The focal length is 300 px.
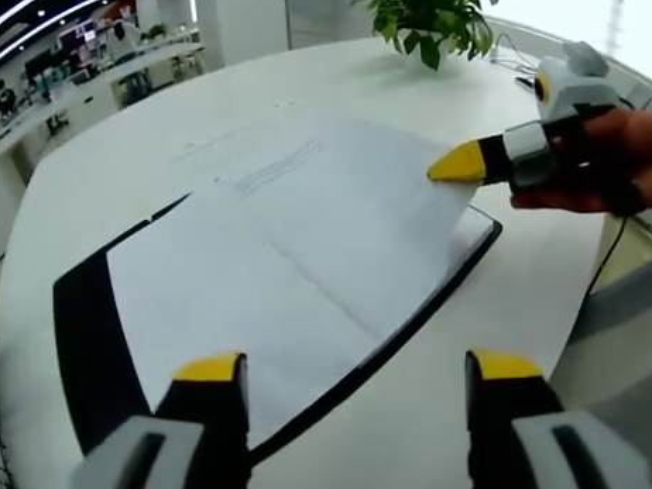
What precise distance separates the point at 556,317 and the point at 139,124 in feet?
2.946

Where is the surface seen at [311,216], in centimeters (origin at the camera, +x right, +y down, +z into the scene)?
(-1.6, -3.0, 31.6)

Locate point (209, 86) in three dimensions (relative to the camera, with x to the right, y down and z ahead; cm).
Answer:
(-36.3, -46.2, 75.5)

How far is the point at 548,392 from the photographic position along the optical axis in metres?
0.065

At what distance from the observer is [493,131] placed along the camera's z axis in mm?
455

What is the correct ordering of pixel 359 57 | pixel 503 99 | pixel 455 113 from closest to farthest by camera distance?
pixel 455 113, pixel 503 99, pixel 359 57

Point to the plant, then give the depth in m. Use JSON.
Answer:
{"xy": [431, 9], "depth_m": 0.576}

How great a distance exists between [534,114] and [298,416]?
74.3 centimetres

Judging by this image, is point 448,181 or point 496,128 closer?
point 448,181

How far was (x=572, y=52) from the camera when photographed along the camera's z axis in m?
0.140

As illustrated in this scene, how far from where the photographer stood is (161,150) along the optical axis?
489 millimetres

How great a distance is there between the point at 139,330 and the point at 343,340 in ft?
0.642

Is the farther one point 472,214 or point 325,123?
point 325,123

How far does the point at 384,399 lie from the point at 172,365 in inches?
6.83

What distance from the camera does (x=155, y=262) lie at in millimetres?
294

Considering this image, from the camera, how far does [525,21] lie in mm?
1364

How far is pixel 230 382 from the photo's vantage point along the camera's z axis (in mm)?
81

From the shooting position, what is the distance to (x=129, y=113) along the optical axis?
71.3cm
